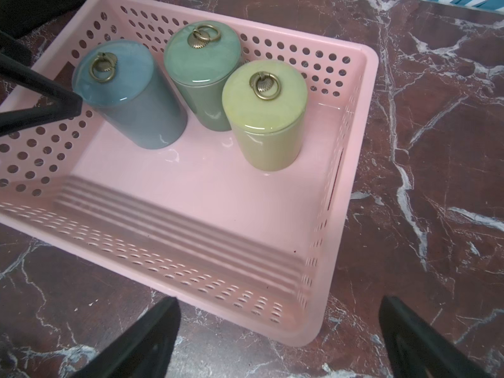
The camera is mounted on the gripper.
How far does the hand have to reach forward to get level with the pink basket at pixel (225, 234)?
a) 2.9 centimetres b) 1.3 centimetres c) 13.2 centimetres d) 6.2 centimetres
c) 13.2 centimetres
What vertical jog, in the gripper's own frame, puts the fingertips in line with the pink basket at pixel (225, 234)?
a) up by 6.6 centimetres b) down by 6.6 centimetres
b) down by 6.6 centimetres
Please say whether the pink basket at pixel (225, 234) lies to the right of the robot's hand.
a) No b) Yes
a) No
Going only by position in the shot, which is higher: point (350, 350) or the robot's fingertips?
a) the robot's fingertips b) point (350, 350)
a) the robot's fingertips
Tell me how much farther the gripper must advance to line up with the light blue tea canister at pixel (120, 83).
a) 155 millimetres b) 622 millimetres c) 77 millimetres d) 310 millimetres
a) 155 millimetres
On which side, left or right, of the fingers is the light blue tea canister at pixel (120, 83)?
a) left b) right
a) left
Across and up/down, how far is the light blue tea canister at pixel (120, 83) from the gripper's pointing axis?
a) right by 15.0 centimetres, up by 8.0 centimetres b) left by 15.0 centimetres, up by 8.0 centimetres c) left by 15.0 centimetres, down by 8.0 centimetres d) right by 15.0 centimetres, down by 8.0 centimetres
b) left by 15.0 centimetres, up by 8.0 centimetres
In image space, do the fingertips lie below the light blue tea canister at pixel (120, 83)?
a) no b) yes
b) yes
